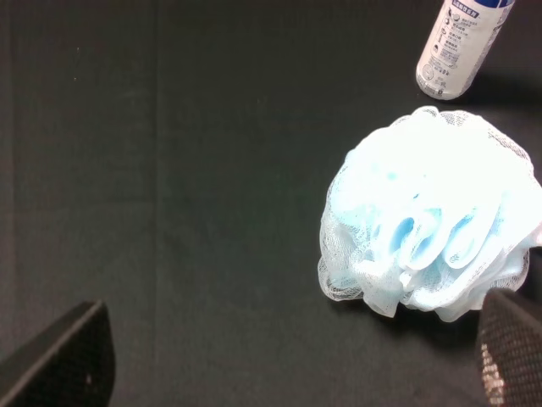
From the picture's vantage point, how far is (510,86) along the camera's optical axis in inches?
19.41

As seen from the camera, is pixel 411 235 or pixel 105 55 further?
pixel 105 55

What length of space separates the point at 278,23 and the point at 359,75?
0.331ft

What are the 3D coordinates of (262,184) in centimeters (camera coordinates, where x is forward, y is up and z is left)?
(41.5, 1.3, 0.7)

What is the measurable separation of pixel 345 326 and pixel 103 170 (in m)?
0.221

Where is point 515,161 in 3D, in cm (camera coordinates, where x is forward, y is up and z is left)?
(31.9, 2.4, -15.0)

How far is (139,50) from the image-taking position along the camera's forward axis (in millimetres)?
481

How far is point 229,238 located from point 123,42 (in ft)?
0.747

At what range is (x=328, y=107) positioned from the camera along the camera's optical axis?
464mm

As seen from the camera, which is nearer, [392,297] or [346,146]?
[392,297]

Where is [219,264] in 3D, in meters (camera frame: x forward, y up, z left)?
(0.376, -0.047, 0.037)

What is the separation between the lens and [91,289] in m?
0.359

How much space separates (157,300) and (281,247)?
9.7 cm

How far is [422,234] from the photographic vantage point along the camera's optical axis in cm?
29.7

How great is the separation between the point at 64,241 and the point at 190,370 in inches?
5.19

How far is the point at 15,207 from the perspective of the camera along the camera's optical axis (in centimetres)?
38.7

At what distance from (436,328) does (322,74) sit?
0.250 m

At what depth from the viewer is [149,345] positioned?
34.2cm

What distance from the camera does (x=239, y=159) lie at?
0.426 m

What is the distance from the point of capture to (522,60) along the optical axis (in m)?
0.512
